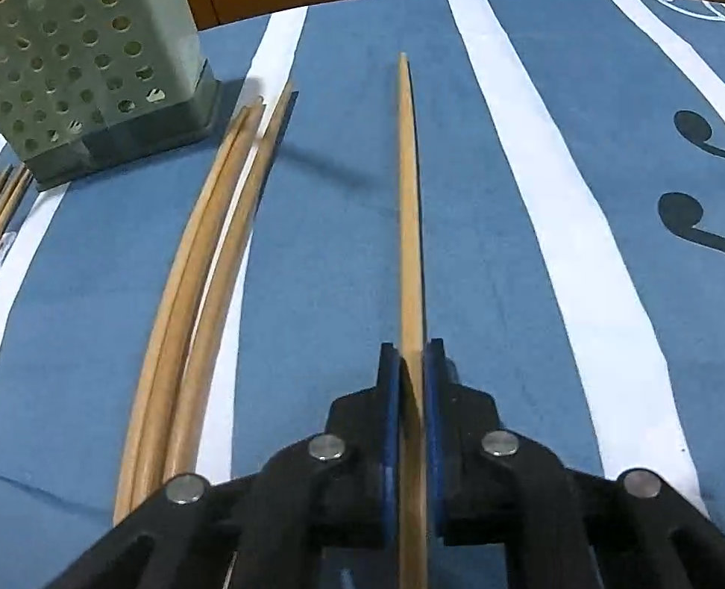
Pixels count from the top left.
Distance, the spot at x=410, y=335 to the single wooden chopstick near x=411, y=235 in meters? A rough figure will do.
roughly 0.04 m
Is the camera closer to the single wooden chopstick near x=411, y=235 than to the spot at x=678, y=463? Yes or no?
no
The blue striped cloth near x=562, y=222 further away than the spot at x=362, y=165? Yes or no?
no
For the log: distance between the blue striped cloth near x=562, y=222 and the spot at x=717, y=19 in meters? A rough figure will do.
roughly 0.30 m
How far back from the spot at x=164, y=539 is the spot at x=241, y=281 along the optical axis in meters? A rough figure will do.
roughly 0.10 m
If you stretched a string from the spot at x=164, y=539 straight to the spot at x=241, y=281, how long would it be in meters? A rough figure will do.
roughly 0.11 m
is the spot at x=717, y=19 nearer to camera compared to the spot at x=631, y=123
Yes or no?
no
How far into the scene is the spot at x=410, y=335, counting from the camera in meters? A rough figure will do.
roughly 0.14 m
